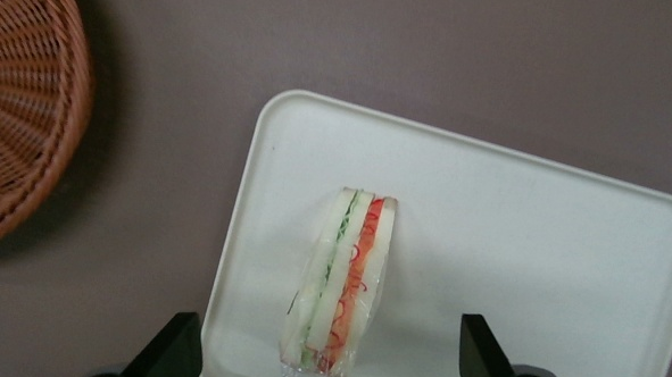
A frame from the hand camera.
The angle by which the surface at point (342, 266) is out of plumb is 45°.
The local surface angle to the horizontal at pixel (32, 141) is 3°.
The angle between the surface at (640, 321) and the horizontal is 0°.
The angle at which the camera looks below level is 83°.
